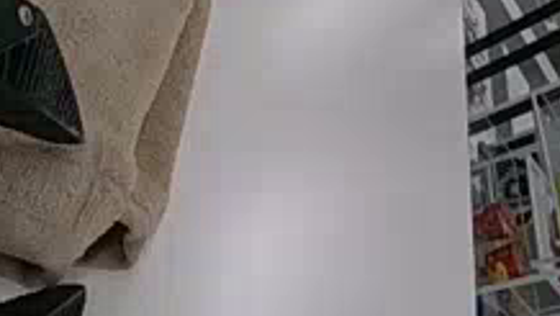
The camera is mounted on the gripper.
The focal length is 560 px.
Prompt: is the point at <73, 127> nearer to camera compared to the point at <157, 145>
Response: yes

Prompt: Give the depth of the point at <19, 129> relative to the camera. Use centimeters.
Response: around 17.8 centimetres

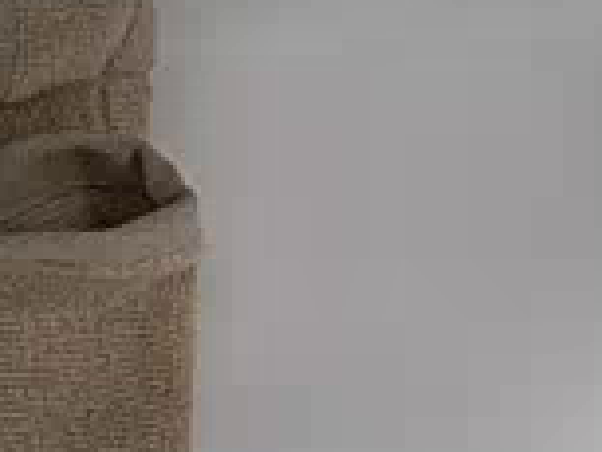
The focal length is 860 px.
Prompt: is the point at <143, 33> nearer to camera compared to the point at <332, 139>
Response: yes

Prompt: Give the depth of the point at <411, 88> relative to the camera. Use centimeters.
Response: around 31.7 centimetres

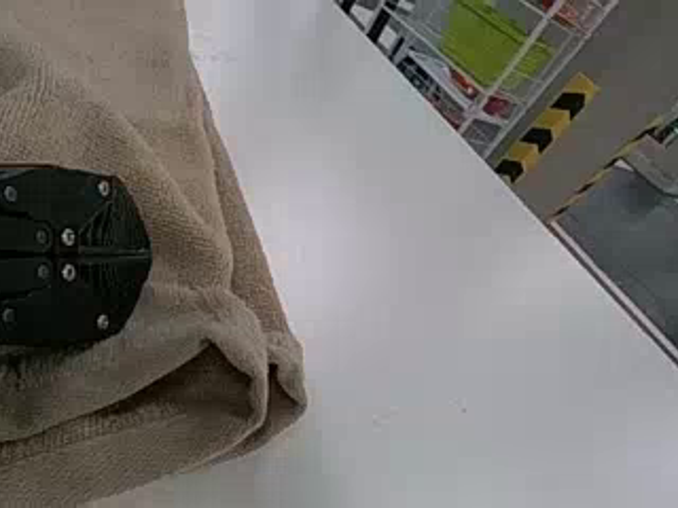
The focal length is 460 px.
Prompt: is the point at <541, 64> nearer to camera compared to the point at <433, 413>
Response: no

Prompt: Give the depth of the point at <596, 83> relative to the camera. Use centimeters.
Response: around 209.8 centimetres

